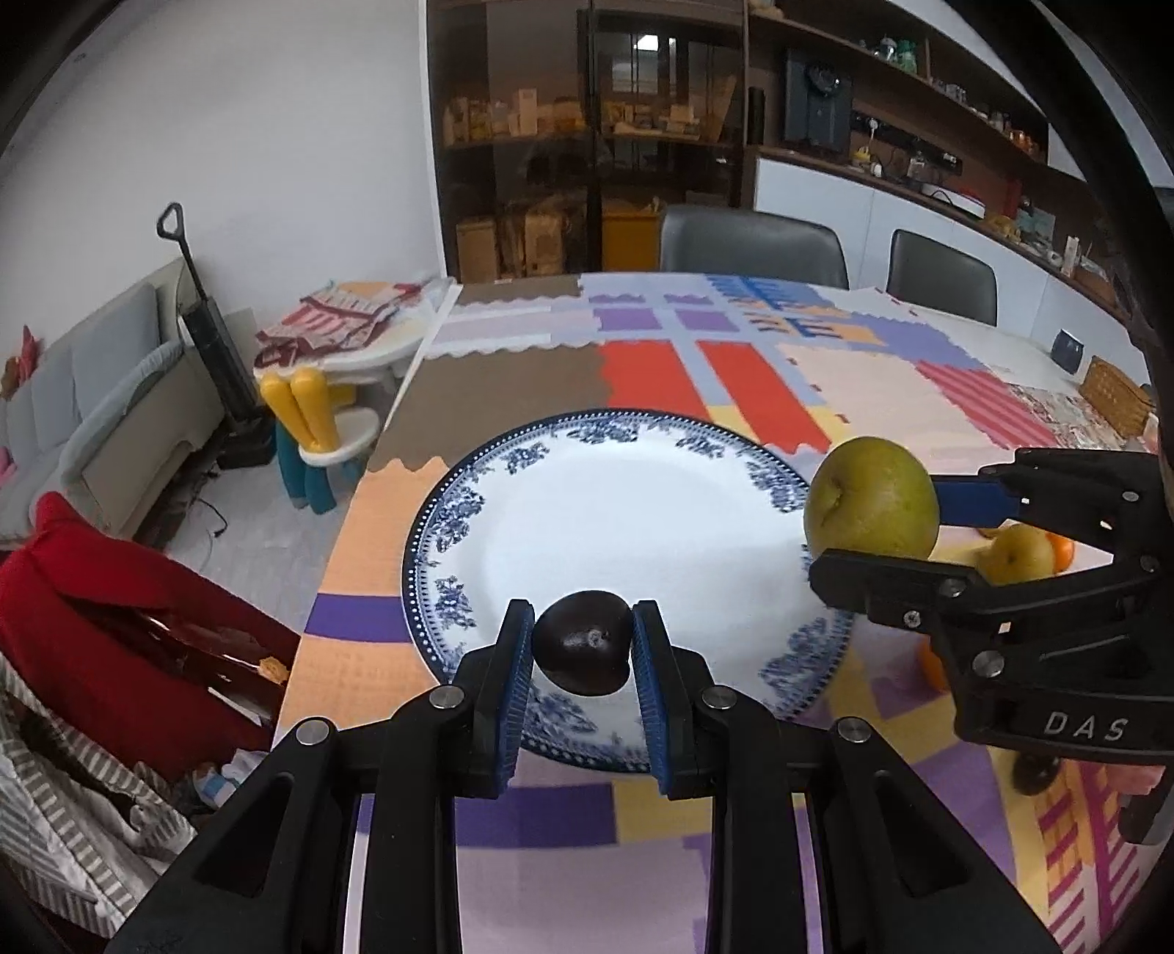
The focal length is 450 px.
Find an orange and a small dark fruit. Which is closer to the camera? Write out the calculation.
Orange: pixel (931, 667), depth ≈ 14.7 cm
Small dark fruit: pixel (585, 630), depth ≈ 10.6 cm
Compare the depths: 10.6 < 14.7
Answer: small dark fruit
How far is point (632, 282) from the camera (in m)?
0.564
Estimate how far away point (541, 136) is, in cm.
92.2
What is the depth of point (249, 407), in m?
1.446
